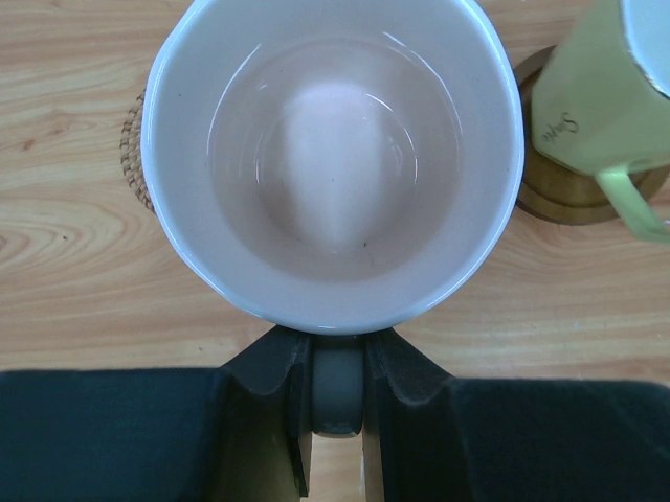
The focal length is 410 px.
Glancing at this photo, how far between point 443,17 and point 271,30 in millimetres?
44

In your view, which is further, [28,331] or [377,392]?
[28,331]

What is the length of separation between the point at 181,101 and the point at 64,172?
0.744 ft

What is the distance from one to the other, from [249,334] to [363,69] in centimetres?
18.1

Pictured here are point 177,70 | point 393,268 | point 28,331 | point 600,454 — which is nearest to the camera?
point 600,454

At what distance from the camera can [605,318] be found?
0.792 ft

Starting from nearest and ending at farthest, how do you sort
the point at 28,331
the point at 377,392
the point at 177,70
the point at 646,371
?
the point at 377,392 < the point at 177,70 < the point at 646,371 < the point at 28,331

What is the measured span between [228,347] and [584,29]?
24.2 centimetres

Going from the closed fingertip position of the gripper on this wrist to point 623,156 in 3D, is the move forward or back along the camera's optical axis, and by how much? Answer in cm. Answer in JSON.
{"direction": "forward", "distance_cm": 2.4}

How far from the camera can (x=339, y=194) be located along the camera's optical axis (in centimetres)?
14.0

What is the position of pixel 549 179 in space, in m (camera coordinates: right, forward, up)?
(0.122, 0.239, 0.044)

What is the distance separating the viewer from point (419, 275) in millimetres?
107

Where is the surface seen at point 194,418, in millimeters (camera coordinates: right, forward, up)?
(-12, 32, -13)

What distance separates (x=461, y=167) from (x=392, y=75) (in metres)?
0.04

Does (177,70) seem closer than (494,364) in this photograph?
Yes

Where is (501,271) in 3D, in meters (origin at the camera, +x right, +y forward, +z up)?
(0.097, 0.247, -0.010)

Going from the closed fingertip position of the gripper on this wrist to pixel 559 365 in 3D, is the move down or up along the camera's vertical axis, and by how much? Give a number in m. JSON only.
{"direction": "down", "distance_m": 0.048}

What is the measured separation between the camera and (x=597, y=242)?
9.61 inches

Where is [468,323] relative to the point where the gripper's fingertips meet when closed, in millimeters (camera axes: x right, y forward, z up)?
(78, 98, -23)

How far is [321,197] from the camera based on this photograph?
140 mm

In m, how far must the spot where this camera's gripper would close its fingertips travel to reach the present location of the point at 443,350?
0.12

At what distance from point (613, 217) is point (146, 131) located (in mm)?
246

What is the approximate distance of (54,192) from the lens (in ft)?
0.89

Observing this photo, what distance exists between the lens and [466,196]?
0.11 m

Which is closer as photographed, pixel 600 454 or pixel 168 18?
pixel 600 454

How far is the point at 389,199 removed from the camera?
0.14 meters

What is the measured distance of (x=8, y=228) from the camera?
272mm
